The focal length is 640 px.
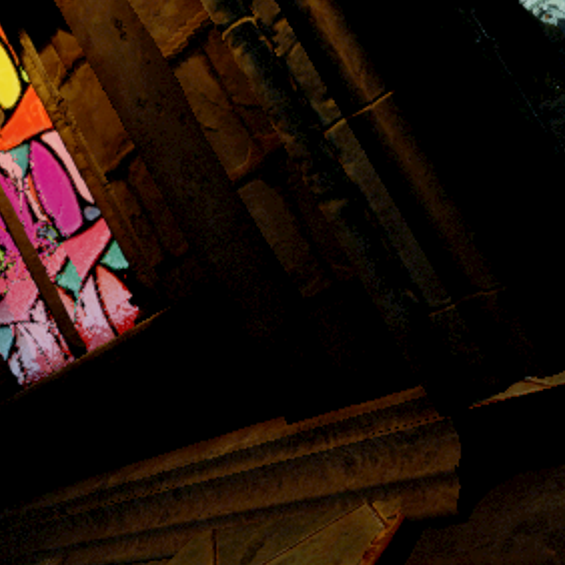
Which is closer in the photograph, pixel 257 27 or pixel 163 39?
pixel 257 27

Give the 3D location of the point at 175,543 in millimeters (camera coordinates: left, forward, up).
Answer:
(345, 2042, -790)

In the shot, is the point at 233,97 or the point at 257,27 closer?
the point at 257,27

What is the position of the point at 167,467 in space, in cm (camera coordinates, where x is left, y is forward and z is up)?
(41, 224, -62)

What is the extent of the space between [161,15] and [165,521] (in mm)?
1589

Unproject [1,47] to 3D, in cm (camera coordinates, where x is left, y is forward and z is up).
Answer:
(282, 591, 236)

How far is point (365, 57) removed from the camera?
142cm

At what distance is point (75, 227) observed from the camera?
19.1 feet

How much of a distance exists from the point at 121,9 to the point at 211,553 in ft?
5.03

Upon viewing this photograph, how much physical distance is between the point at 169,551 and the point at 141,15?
5.26 feet

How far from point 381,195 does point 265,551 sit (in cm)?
91

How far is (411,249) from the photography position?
4.93 feet

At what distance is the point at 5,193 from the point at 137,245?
4.06 feet

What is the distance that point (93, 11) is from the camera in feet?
5.86

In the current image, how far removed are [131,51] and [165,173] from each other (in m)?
0.37

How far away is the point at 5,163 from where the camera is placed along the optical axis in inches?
621

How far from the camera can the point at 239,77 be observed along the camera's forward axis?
1600 mm

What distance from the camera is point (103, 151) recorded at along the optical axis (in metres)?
2.10

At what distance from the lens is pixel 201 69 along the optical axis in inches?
65.4

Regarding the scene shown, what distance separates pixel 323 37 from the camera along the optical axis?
1.48 meters
